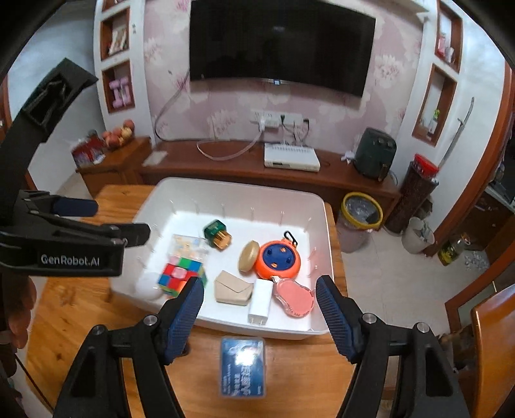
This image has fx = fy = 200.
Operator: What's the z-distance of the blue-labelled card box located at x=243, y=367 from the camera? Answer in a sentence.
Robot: The distance between the lens and the blue-labelled card box located at x=243, y=367 is 19.8 cm.
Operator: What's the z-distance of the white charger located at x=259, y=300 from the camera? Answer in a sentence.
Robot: The distance between the lens and the white charger located at x=259, y=300 is 25.2 cm.
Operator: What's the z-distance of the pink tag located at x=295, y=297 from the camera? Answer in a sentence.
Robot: The distance between the lens and the pink tag located at x=295, y=297 is 27.4 cm.
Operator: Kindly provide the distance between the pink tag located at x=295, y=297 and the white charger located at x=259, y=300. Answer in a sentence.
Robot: The estimated distance from the white charger located at x=259, y=300 to the pink tag located at x=295, y=297 is 5.7 cm.
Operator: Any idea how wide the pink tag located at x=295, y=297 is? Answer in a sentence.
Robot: The pink tag located at x=295, y=297 is approximately 4.5 cm in width.
